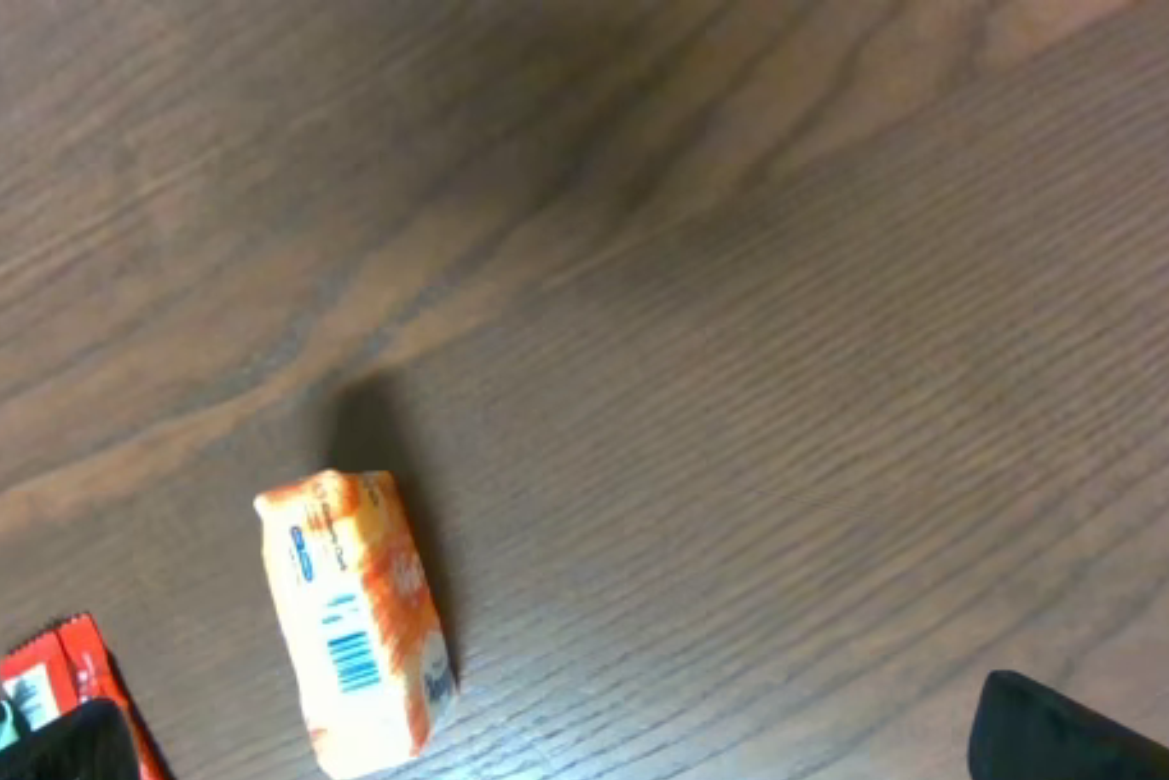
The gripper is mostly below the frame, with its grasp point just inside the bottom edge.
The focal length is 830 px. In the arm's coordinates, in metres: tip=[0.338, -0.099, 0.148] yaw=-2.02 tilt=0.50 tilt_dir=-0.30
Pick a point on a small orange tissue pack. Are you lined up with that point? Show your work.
Small orange tissue pack: pixel (356, 612)
Where the gripper would land: (579, 605)
Error right in the image ≈ -0.053 m
Error up in the image ≈ 0.003 m
Image right, in the arm's axes = (cos(yaw), sin(yaw)) = (cos(-2.02), sin(-2.02)) = (-0.434, -0.901)
Image up, in the arm's axes = (-sin(yaw), cos(yaw)) = (0.901, -0.434)
Move = error right · image right + error up · image up = -0.053 · (-0.434, -0.901) + 0.003 · (0.901, -0.434) = (0.026, 0.046) m
Target = tip + move = (0.338, -0.099) + (0.026, 0.046) = (0.364, -0.053) m
Length of the move = √(0.026² + 0.046²) = 0.053 m
Lined up (within 0.02 m)? 0.053 ≥ 0.02, so no
